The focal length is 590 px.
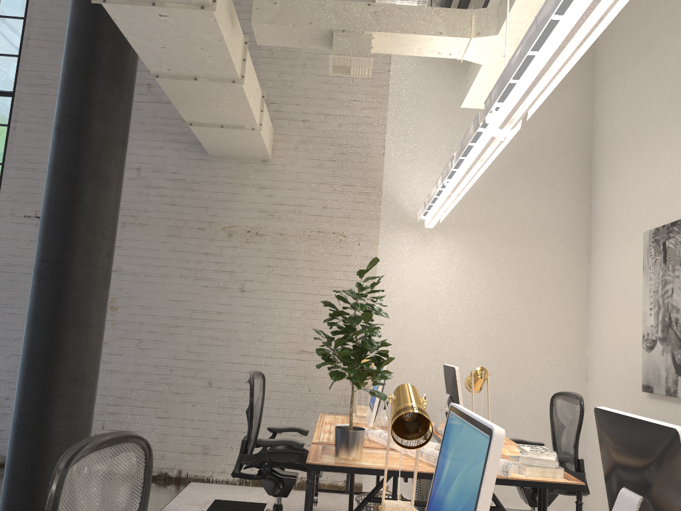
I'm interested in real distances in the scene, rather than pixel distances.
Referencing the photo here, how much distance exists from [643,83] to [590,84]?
3.46 ft

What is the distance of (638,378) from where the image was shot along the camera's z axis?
446 cm

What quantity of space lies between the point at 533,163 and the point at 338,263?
2092mm

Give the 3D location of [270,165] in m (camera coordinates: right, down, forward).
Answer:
(-0.67, -0.95, 5.64)

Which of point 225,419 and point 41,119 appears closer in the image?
point 225,419

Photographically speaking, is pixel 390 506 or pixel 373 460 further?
pixel 373 460

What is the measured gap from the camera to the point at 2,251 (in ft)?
18.2

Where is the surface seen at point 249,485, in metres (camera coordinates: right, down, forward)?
(-0.82, 1.97, 5.26)

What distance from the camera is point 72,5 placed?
173 inches

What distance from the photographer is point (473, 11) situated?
3.35m

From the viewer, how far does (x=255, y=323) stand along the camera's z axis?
5.44 metres

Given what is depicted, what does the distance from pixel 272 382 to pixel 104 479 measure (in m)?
3.95

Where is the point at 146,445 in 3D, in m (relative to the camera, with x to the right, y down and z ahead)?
(-0.54, 0.51, 1.65)

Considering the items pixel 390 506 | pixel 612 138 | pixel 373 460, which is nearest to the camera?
pixel 390 506

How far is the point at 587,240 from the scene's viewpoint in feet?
18.2

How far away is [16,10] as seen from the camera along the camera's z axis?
20.3 feet

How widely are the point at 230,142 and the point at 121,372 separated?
2314 millimetres

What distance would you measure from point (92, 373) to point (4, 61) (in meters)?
3.86

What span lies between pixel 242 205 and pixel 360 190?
44.3 inches

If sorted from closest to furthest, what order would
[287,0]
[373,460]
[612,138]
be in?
1. [373,460]
2. [287,0]
3. [612,138]

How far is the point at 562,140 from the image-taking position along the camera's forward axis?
18.6 ft

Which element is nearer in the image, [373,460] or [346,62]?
[373,460]

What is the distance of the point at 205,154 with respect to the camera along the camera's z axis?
18.5 ft
